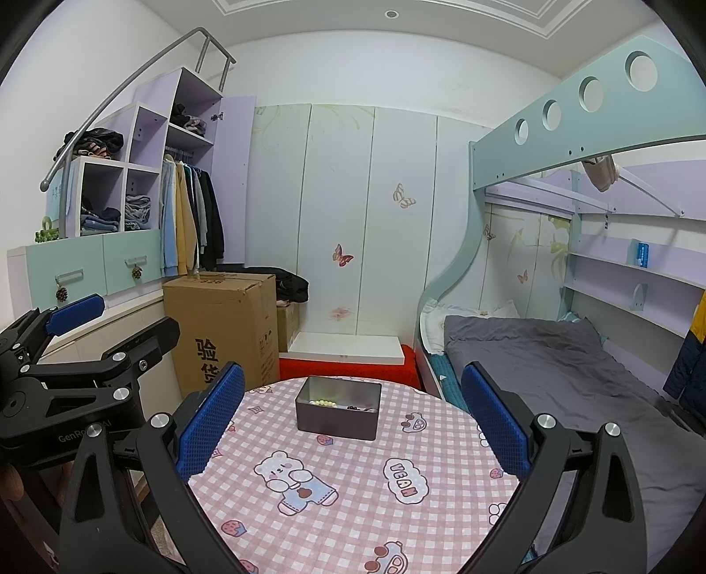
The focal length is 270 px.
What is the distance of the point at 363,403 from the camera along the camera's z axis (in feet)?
1.68

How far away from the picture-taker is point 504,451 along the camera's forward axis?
0.07 metres

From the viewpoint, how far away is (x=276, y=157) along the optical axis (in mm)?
1511

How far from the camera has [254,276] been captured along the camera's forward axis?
3.986ft

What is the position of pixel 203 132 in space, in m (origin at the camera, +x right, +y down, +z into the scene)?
(-0.956, -0.994, 1.354)

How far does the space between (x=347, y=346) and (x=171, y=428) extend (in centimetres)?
151.5

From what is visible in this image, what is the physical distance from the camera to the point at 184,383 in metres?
1.06

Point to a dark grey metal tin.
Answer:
[338,414]

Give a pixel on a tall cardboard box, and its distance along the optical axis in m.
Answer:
(220, 326), 0.979 m

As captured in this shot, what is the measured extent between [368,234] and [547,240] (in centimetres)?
127.4

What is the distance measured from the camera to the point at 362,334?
5.662 ft

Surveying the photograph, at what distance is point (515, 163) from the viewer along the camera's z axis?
0.94 meters

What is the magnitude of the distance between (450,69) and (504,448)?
210.7cm

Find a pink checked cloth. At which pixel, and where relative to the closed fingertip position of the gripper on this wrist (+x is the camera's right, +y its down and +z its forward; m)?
(353, 499), offset (0.001, 0.257, 0.166)

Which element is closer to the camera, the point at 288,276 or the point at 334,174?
the point at 288,276

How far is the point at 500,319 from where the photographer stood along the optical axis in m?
1.38

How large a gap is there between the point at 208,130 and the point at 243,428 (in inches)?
69.31

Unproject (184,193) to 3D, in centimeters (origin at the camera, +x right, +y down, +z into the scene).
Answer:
(-83.8, -46.9, 111.9)

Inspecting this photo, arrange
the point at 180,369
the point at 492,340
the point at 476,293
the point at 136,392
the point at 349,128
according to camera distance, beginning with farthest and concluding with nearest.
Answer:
the point at 476,293 → the point at 349,128 → the point at 492,340 → the point at 180,369 → the point at 136,392
